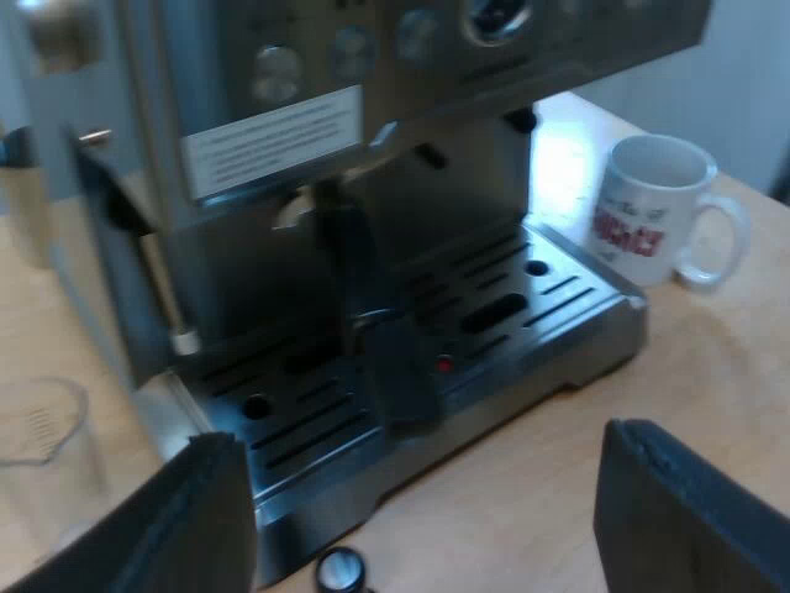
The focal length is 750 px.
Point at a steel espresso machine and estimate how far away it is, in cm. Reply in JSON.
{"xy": [300, 260], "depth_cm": 45.8}
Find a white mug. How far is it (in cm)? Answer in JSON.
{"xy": [654, 194], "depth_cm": 54.4}
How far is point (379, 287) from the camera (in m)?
0.288
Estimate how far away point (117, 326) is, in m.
0.423
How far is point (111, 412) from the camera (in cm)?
49.5
